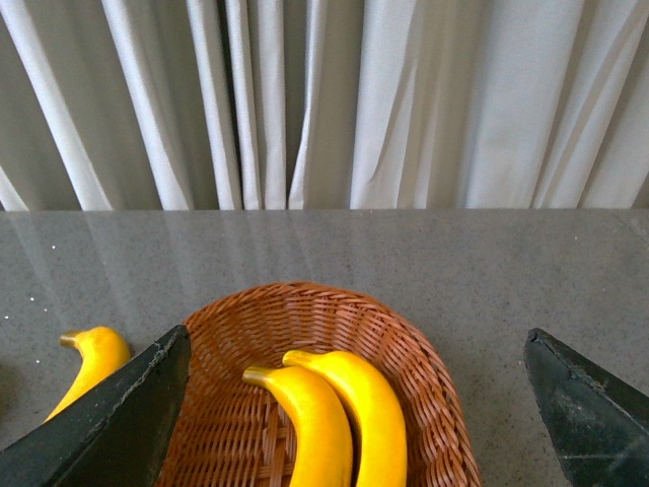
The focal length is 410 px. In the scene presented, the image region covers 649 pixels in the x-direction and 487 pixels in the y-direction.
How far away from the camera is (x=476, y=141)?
1.950ft

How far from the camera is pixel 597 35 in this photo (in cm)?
48.6

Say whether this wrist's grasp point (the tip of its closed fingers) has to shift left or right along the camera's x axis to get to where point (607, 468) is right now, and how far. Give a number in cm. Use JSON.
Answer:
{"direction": "right", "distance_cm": 4.5}

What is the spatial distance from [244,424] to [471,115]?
501mm

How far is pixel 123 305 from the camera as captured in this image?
0.472m

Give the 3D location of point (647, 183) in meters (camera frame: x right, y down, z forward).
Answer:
(0.495, -0.100, 0.614)

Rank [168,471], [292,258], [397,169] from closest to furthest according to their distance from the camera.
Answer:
[168,471] < [292,258] < [397,169]

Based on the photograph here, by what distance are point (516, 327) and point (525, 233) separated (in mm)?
210

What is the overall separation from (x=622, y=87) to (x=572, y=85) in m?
0.060

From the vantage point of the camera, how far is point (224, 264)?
53.9 cm

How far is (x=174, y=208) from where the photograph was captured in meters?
0.675

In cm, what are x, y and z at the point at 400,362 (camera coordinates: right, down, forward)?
(6.3, 9.5, 33.7)

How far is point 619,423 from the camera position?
0.235 feet

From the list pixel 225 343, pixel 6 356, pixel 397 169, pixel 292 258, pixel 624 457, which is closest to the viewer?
pixel 624 457

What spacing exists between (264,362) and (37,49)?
51.4 cm

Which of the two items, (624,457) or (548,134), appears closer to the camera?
(624,457)

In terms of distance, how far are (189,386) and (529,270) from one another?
422 millimetres

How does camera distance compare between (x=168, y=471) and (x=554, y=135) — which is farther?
(x=554, y=135)

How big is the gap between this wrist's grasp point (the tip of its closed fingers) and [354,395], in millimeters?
224

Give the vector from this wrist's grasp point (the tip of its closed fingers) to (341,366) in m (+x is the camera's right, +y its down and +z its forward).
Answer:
(0.006, 0.074, 0.229)

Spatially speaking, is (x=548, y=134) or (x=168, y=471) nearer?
(x=168, y=471)

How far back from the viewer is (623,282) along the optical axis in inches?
19.18

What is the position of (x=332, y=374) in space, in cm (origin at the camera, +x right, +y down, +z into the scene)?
(0.6, 10.2, 32.7)

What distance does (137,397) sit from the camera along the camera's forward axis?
0.074 m

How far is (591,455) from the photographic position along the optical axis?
7.8cm

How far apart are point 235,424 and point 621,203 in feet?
2.152

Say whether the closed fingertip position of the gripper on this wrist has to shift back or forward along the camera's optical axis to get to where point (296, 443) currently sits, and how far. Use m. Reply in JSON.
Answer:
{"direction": "forward", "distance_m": 0.209}
